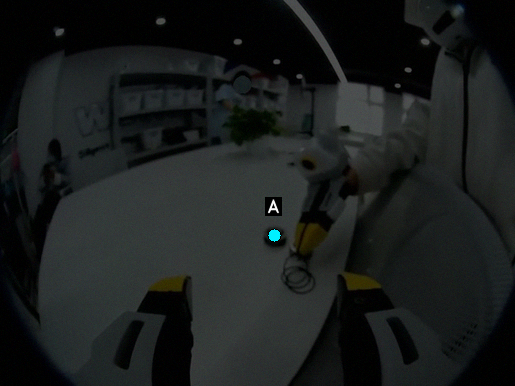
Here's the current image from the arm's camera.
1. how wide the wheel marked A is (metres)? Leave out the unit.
0.040
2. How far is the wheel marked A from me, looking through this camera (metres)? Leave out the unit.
0.299
